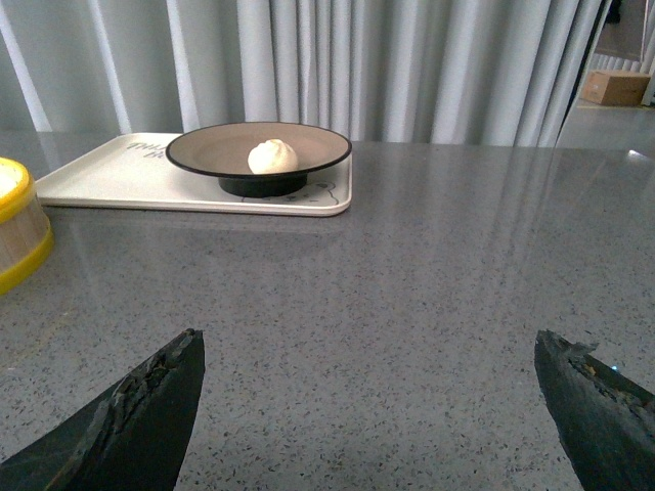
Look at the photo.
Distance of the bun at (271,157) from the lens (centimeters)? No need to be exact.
47 cm
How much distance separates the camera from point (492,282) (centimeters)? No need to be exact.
35 cm
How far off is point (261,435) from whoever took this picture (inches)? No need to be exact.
9 in
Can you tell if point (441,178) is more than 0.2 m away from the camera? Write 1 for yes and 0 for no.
1
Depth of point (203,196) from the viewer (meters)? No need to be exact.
0.48 m
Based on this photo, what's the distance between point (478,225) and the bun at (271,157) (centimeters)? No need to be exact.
24 cm
